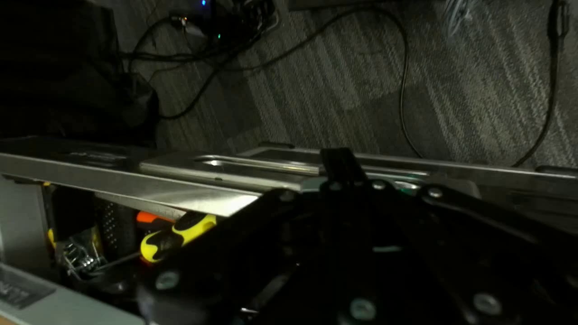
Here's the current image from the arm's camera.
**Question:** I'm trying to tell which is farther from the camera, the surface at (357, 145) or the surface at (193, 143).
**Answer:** surface at (193, 143)

